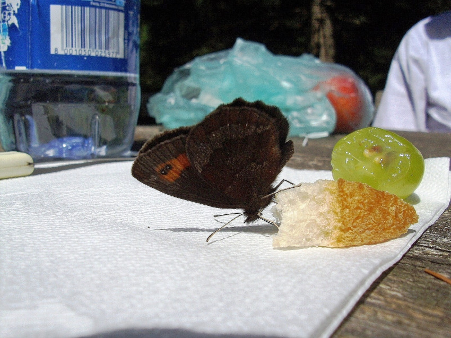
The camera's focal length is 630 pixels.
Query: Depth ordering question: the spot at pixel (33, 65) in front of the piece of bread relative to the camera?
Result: no
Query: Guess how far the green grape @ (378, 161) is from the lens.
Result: The camera is 15.8cm from the green grape @ (378, 161).
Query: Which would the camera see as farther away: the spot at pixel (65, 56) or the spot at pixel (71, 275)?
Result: The spot at pixel (65, 56) lies farther out.
